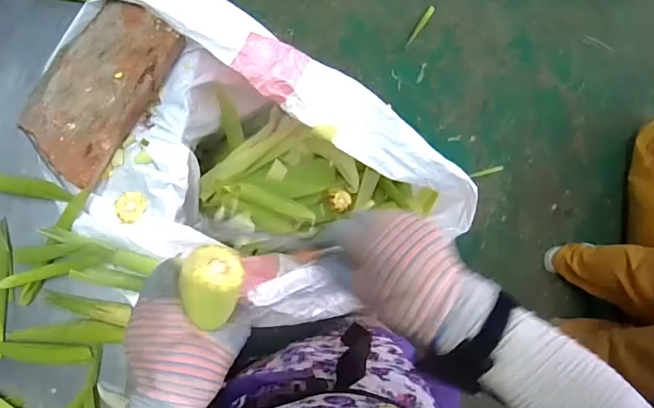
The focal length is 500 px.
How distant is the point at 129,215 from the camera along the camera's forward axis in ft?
1.810

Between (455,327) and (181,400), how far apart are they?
8.91 inches

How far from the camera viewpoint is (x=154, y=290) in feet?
1.240

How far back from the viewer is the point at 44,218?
0.568 m

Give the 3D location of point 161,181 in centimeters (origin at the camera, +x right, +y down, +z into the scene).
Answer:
(-19.4, -2.8, 56.7)

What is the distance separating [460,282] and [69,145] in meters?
0.440

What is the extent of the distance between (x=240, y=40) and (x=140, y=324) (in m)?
0.346

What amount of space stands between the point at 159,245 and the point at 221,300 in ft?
0.693

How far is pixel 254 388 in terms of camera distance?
0.470 meters

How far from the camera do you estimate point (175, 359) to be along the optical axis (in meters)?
0.363

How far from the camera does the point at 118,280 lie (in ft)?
1.791

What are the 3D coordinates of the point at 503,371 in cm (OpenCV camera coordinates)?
(15.0, 12.9, 37.4)

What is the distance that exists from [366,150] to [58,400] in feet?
1.679

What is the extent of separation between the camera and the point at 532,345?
0.371m

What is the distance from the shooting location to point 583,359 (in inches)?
14.46

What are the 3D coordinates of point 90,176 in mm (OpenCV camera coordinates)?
(-270, -37, 529)

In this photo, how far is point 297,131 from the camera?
0.778 metres
